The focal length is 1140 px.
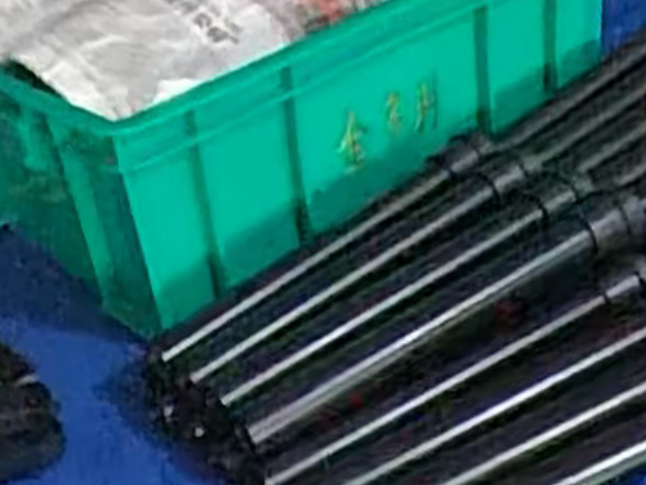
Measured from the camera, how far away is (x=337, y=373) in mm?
557

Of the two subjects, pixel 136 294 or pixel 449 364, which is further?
pixel 136 294

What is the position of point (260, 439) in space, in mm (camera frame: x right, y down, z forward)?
(-29, 92, 533)

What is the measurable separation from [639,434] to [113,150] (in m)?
0.286

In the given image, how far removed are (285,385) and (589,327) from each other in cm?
16.1

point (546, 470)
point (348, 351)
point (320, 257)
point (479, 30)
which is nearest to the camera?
point (546, 470)

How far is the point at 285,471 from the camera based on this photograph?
0.526 meters

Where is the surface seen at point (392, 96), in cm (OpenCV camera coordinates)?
(4.3, -9.1, 70.9)

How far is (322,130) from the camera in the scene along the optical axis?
26.48 inches

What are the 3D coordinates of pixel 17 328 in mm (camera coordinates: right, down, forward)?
(-182, 51, 672)

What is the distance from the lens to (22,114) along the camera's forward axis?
2.053ft

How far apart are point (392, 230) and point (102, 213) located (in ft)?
0.528

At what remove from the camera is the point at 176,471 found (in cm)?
55.1

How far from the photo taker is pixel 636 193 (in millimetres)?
648

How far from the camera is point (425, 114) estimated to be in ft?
2.422

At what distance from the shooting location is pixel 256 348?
0.579 metres

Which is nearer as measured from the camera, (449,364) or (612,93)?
(449,364)

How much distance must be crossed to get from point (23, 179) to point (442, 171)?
0.840ft

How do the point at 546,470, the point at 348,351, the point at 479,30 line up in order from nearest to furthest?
the point at 546,470
the point at 348,351
the point at 479,30

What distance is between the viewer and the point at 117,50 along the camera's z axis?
2.113 feet

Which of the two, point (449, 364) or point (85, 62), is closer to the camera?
point (449, 364)

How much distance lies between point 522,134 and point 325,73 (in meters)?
0.141

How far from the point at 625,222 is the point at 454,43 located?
17.2 centimetres
